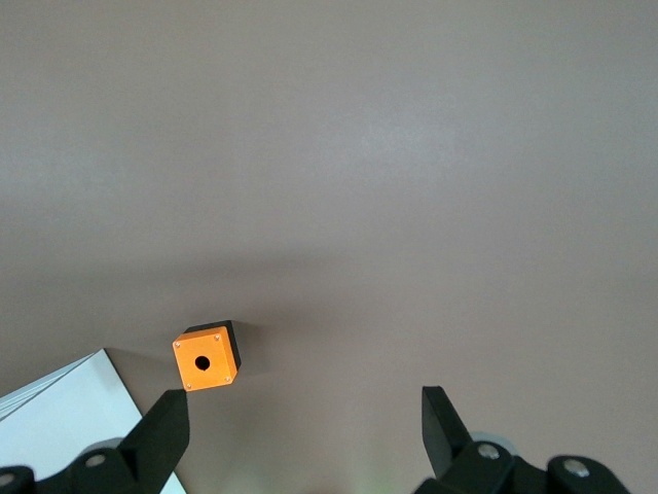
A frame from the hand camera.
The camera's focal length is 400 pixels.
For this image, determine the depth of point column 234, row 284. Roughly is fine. Approximately 24 inches.
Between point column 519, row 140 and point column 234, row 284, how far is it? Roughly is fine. Approximately 19 inches.
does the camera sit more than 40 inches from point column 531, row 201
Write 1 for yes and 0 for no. 0
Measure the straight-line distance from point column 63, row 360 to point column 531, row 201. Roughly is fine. Approximately 30 inches.
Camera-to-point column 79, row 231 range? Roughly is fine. Approximately 24 inches.
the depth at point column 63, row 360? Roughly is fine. Approximately 25 inches.
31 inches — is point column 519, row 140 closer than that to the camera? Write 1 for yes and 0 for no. 1
